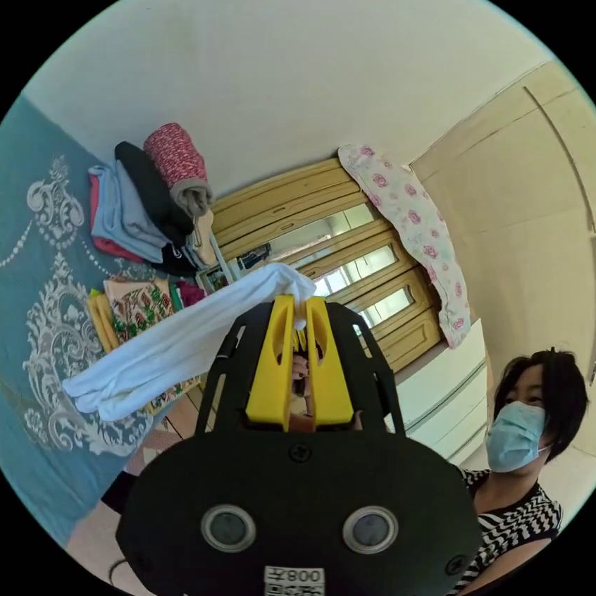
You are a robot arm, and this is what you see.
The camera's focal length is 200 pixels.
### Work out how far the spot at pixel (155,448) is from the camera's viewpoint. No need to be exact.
approx. 82 centimeters

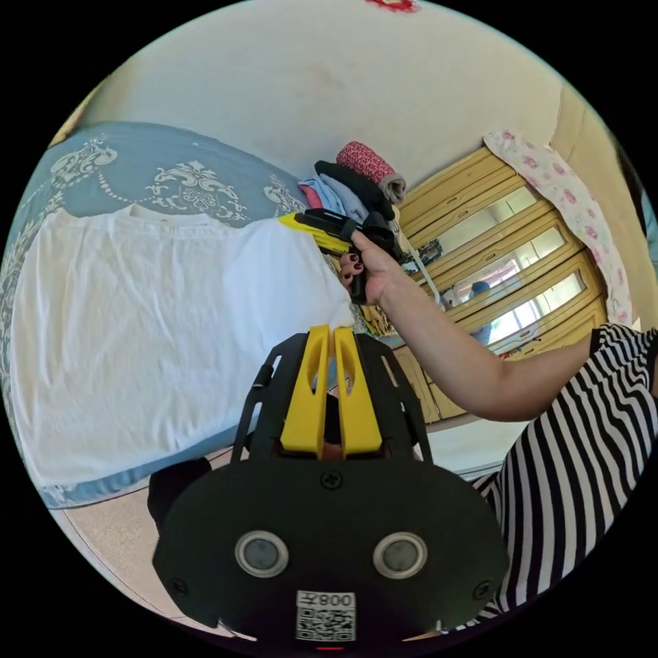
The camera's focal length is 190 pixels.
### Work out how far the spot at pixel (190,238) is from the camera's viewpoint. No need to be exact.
approx. 29 centimeters

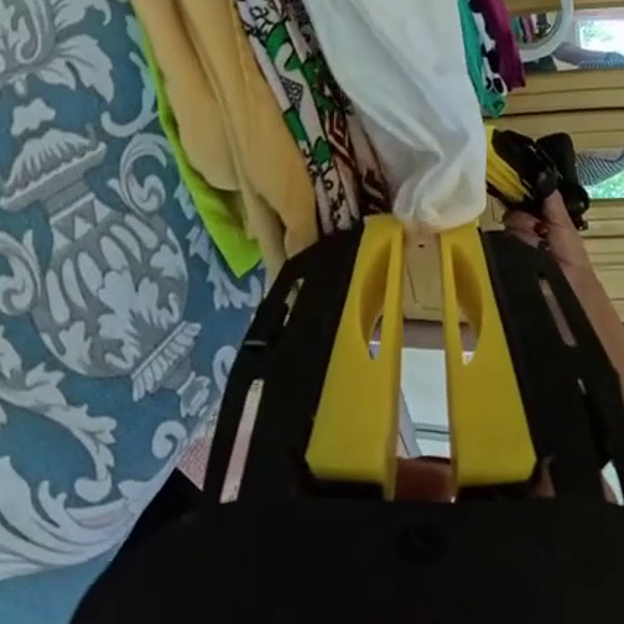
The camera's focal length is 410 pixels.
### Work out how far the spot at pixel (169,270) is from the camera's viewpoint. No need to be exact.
approx. 19 centimeters

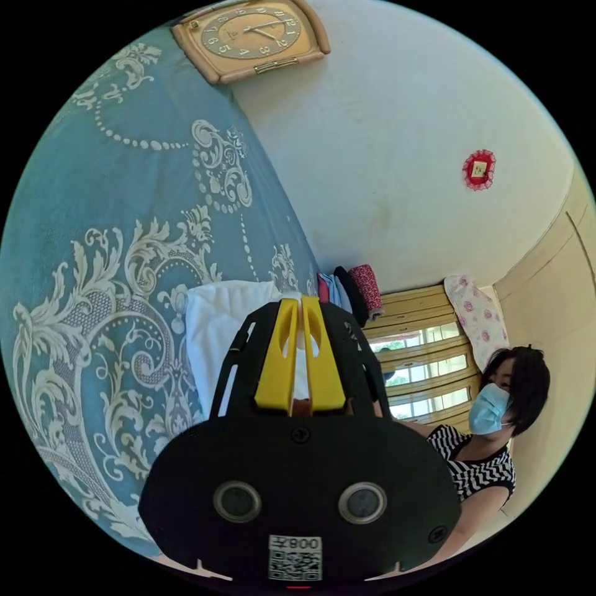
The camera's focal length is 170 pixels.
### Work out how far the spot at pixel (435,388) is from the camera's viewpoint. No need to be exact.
approx. 144 centimeters

